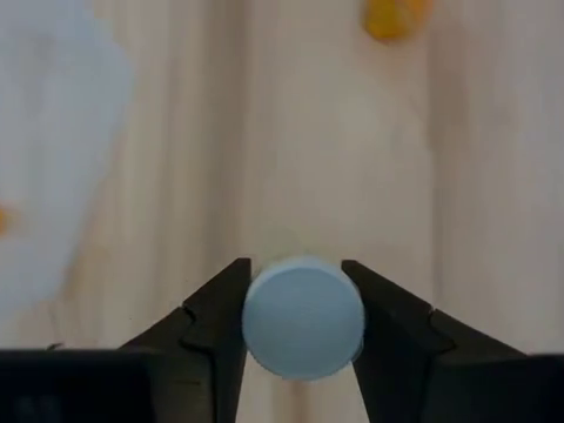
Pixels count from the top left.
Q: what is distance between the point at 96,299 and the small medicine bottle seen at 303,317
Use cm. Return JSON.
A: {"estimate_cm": 20.4}
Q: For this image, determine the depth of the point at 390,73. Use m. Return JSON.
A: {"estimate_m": 0.232}
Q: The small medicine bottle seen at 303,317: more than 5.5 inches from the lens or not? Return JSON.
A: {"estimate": false}
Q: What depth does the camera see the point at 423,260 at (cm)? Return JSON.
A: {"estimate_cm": 22.2}
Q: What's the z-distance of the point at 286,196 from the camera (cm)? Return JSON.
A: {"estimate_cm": 23.2}
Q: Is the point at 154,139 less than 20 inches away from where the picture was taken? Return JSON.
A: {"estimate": true}
